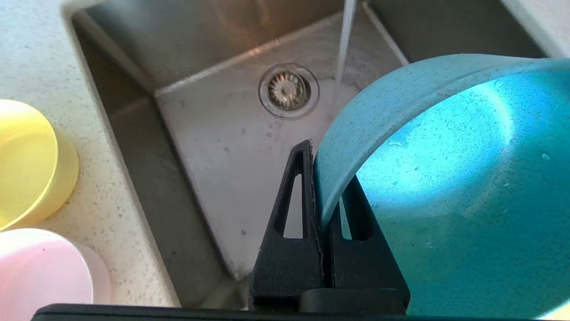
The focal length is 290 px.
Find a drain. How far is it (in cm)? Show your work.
Location: (288, 90)
Edges: (258, 90), (319, 90)
Size in the image = 319 − 258 = 61 px
Real size ≈ 12.2 cm
Depth = focal length × real size / size in the image = 290 × 12.2 / 61 = 58.0 cm
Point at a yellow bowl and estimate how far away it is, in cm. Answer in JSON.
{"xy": [27, 161], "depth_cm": 28.9}
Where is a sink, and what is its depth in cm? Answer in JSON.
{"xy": [232, 134], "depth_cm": 55.3}
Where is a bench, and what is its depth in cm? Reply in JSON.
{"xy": [111, 214], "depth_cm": 28.3}
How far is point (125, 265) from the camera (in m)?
0.270
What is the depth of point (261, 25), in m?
0.542
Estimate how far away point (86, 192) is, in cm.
28.8
